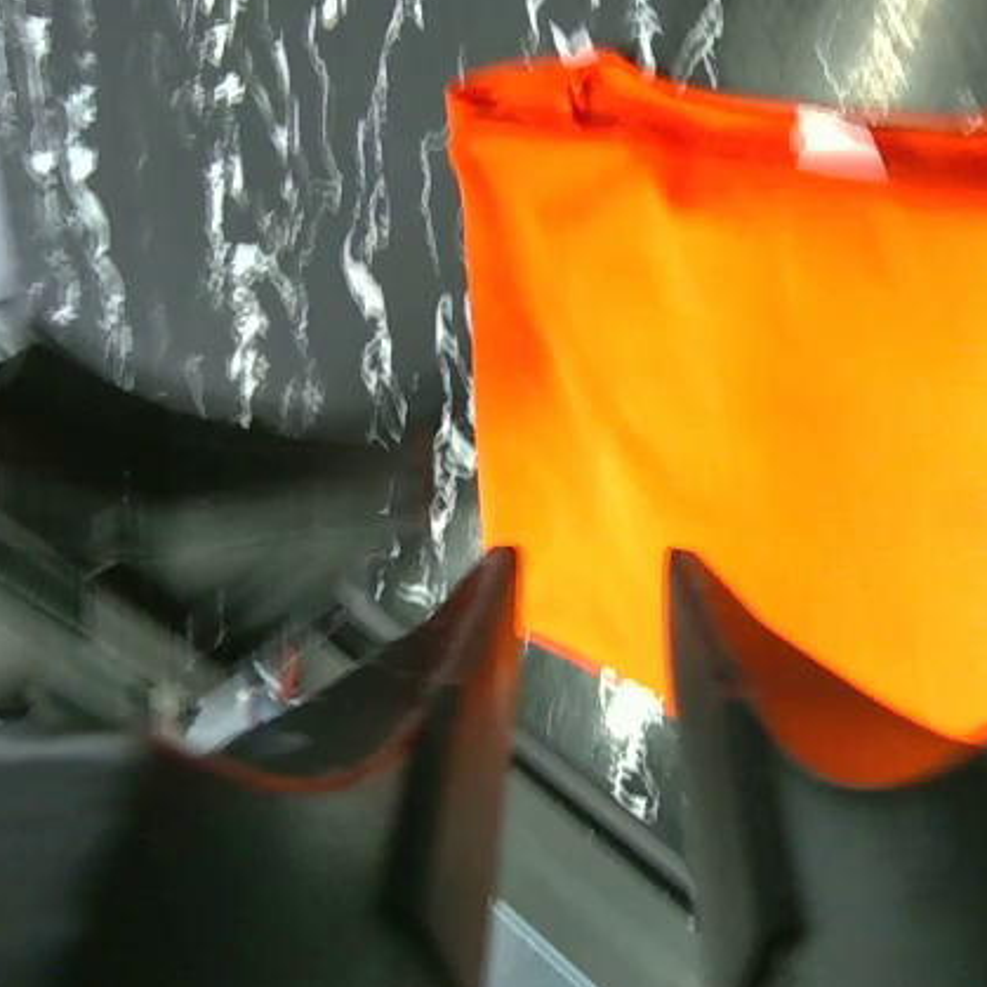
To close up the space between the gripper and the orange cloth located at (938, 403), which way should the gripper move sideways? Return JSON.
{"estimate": "right"}
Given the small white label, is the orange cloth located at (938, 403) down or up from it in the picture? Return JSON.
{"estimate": "down"}
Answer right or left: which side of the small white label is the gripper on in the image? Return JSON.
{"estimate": "left"}
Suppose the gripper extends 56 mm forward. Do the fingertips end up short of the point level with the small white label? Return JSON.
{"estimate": true}
